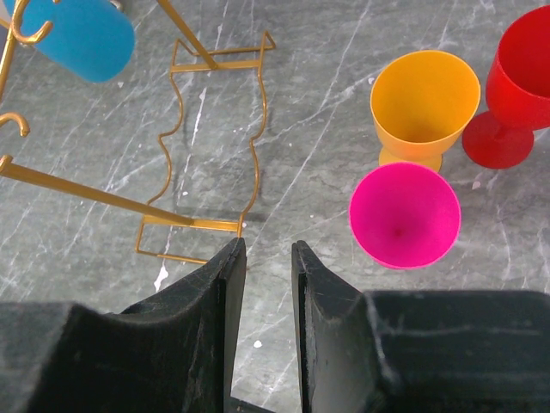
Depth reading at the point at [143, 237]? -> 52.5 centimeters
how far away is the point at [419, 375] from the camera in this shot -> 2.9 centimeters
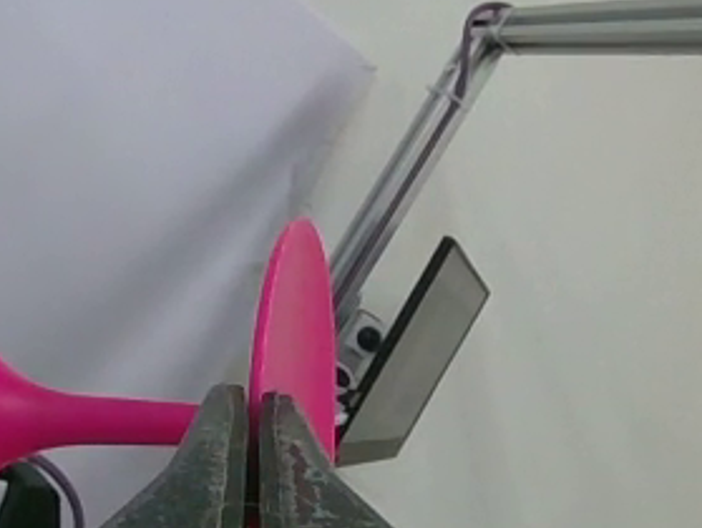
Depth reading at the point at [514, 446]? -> 120.9 centimeters
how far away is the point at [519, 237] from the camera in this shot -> 114.4 centimeters
